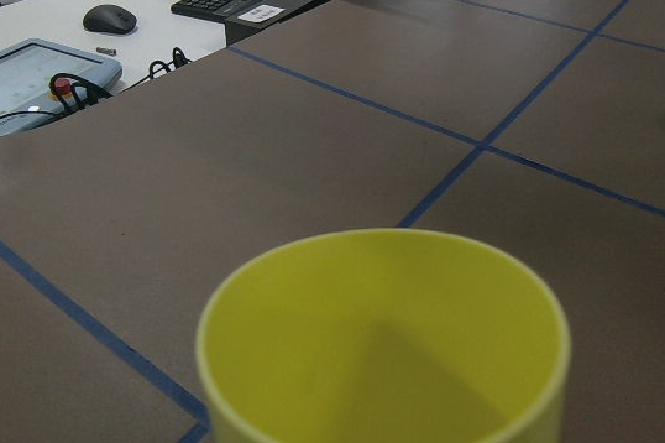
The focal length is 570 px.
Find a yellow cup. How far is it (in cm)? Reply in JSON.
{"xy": [378, 334], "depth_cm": 13.4}
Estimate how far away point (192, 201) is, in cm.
53.7
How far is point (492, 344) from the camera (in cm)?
12.1
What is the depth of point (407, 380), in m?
0.134
